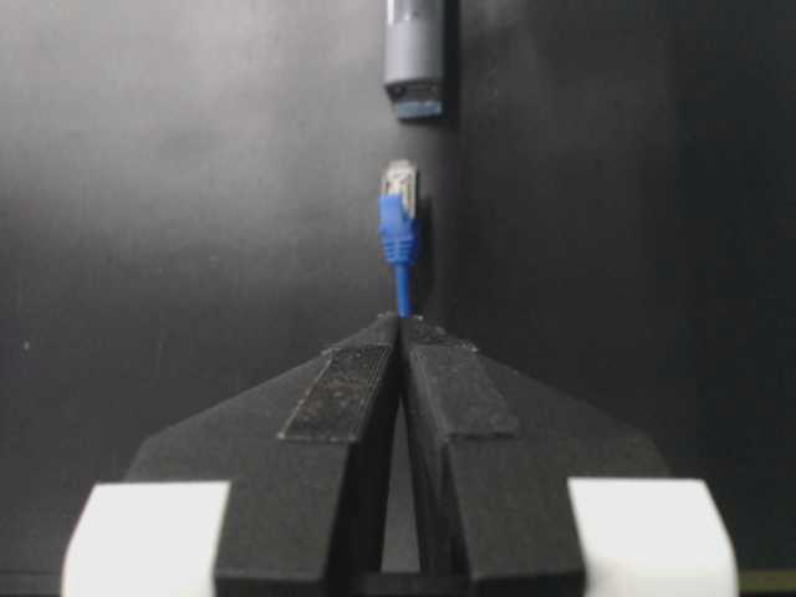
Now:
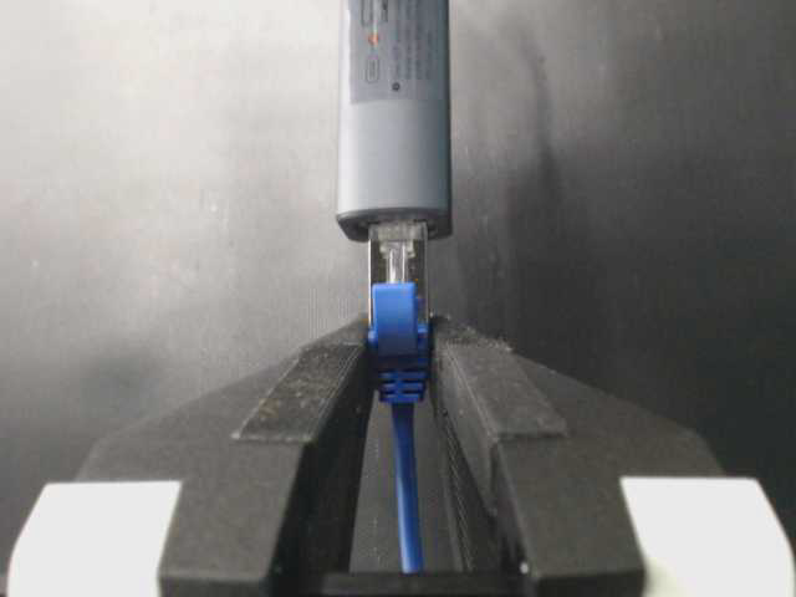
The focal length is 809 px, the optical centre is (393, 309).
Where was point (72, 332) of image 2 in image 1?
[148, 103]
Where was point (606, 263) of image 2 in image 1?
[582, 61]
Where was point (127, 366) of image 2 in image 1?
[194, 131]
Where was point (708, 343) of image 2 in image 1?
[655, 127]
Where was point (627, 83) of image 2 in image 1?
out of view
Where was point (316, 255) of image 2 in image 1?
[349, 47]
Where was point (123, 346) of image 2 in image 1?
[191, 115]
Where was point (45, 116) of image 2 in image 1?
out of view
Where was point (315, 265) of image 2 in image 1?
[348, 55]
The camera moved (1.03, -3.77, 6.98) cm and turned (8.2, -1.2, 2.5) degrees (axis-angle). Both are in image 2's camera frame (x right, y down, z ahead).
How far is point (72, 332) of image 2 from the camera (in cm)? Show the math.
Same point in image 1: (148, 103)
Lens distortion: small
Corrected for the turn = (148, 103) rotated by (-8.2, 1.2, -2.5) degrees = (166, 234)
Parallax in y = 234 - 332 = -98 px
Pixels from centre = 234 - 309 = -75 px
Depth = (focal length * move down - pixels from centre * move ahead) / parallax = (809 * (-3.77) - (-75) * 6.98) / (-98) = (-3049.93 - (-523.5)) / (-98) = -2526.43 / (-98) = 25.8 cm
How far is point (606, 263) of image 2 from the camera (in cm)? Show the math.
Same point in image 1: (582, 61)
Lens distortion: small
Corrected for the turn = (582, 61) rotated by (-8.2, 1.2, -2.5) degrees = (585, 174)
Parallax in y = 174 - 263 = -89 px
Pixels from centre = 174 - 309 = -135 px
Depth = (focal length * move down - pixels from centre * move ahead) / parallax = (809 * (-3.77) - (-135) * 6.98) / (-89) = (-3049.93 - (-942.3)) / (-89) = -2107.63 / (-89) = 23.7 cm
